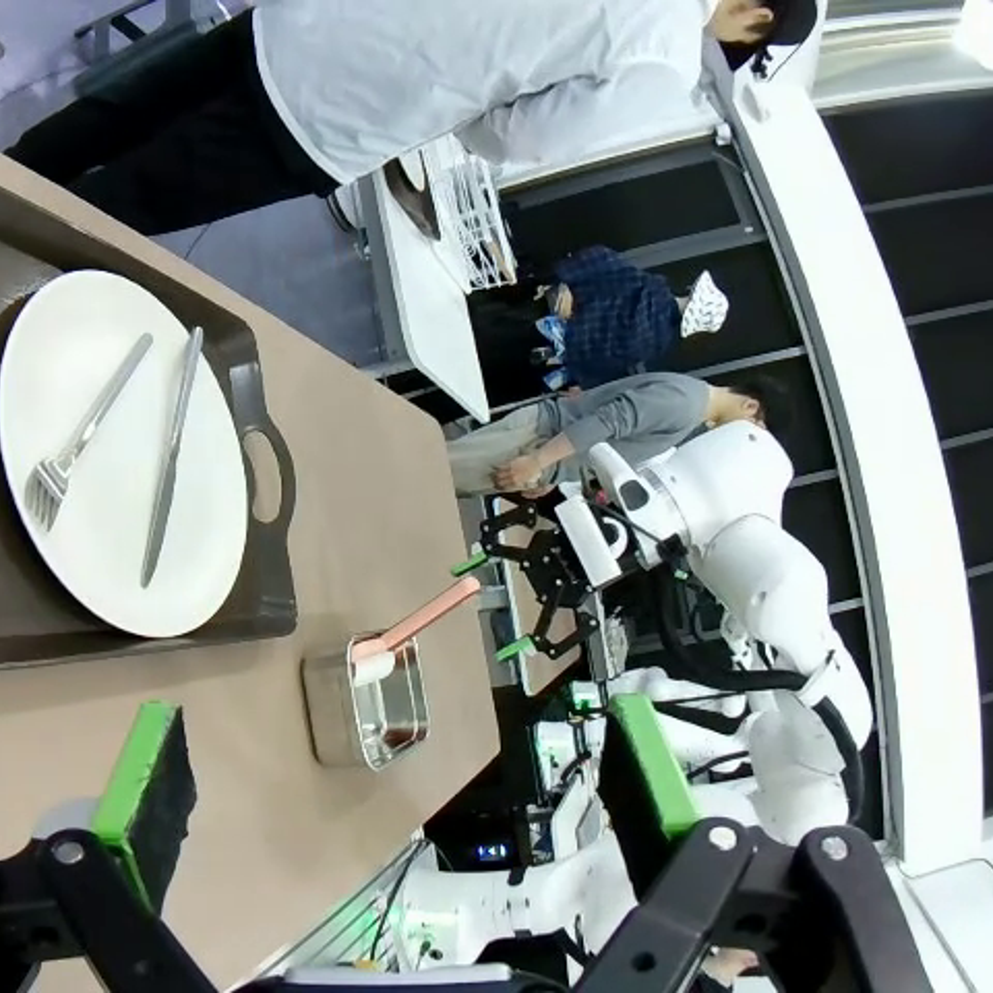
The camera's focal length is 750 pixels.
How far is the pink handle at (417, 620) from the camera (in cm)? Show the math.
True size ≈ 10.6 cm
Endpoints: (384, 643), (477, 581)
Size in the image = √((477 − 384)² + (643 − 581)²) = 112 px
Distance = focal length × true size ÷ size in the image = 750 × 10.6 ÷ 112 = 71.0 cm
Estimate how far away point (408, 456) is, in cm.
109.9
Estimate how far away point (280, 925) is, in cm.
54.1
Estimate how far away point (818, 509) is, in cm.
410.1
